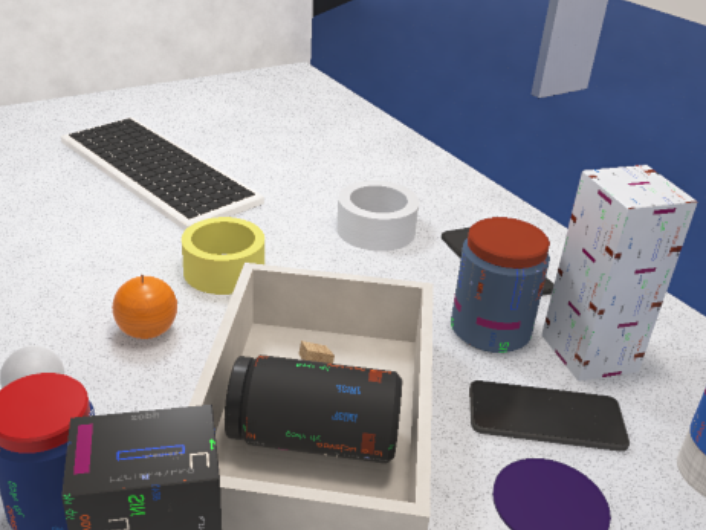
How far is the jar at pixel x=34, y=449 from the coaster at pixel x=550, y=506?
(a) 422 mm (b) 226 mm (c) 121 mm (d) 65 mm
a

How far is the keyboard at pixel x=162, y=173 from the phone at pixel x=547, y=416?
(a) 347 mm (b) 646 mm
b

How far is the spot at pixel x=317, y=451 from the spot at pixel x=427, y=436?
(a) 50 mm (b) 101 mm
b

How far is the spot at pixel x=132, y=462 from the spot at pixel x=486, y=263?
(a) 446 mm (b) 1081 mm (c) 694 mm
a

